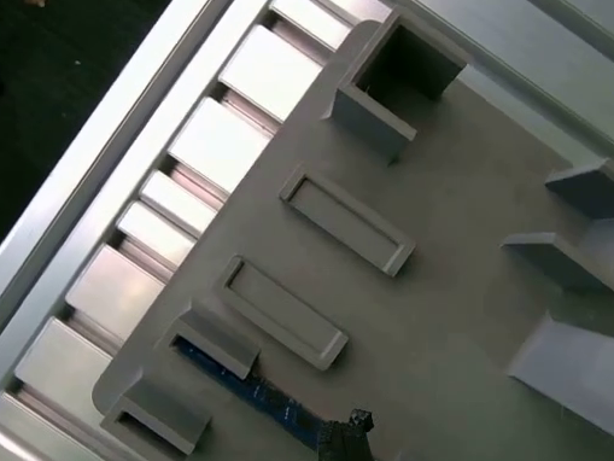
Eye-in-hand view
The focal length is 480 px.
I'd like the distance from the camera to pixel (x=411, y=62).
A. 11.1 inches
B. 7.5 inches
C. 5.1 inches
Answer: B
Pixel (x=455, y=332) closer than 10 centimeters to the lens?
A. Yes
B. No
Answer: B
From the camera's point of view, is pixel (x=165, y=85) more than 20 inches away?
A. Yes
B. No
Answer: B
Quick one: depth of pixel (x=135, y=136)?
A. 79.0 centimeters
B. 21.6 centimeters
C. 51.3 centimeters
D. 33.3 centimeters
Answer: B
